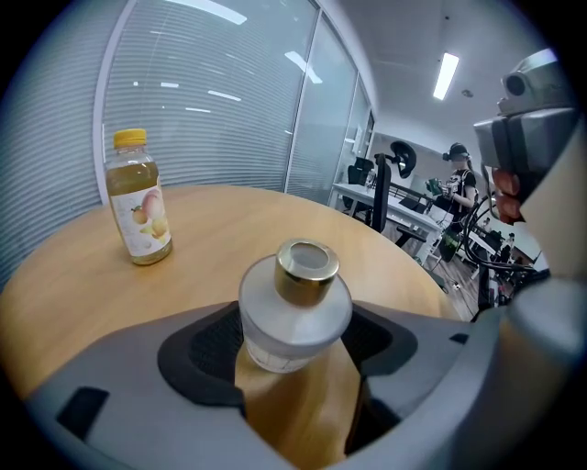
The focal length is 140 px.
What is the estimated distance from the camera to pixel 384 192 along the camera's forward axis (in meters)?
0.548

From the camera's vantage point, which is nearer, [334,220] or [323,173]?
[334,220]

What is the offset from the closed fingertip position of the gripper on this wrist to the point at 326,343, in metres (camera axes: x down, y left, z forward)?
(-0.001, -0.009, -0.054)

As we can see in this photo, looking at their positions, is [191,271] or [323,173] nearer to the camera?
[191,271]

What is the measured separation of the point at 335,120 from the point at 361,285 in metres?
1.785

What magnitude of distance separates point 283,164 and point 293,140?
0.653ft

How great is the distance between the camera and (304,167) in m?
1.222

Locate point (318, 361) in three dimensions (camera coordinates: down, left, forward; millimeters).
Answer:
(111, -23, 96)

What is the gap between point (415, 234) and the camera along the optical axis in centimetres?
80.2

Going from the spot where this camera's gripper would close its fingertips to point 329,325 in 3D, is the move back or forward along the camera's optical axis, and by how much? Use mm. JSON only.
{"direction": "back", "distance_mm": 51}

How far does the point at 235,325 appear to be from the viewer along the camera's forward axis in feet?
0.233

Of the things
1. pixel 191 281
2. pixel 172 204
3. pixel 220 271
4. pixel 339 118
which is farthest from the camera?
pixel 339 118

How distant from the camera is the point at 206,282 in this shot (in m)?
0.146

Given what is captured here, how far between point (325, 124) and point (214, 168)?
3.923 ft

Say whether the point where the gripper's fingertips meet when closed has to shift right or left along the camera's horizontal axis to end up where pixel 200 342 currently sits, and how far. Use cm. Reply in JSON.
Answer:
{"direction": "left", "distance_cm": 4.7}

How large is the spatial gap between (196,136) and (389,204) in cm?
132.6

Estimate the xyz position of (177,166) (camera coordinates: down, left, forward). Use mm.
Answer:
(-300, 500, 462)

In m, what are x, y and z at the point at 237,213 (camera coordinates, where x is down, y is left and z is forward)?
(-0.055, 0.137, 0.325)

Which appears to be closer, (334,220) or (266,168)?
(334,220)

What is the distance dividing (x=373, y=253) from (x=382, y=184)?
1.330ft

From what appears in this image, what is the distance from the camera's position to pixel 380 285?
7.56 inches

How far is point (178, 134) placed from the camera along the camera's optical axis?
398mm

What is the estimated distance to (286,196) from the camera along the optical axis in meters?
0.543

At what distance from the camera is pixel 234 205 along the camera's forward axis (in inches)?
14.72

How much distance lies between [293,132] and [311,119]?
0.271 m

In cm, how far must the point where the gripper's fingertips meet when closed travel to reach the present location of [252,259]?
11.2

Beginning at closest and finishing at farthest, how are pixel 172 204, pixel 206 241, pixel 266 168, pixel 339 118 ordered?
pixel 206 241 < pixel 172 204 < pixel 266 168 < pixel 339 118
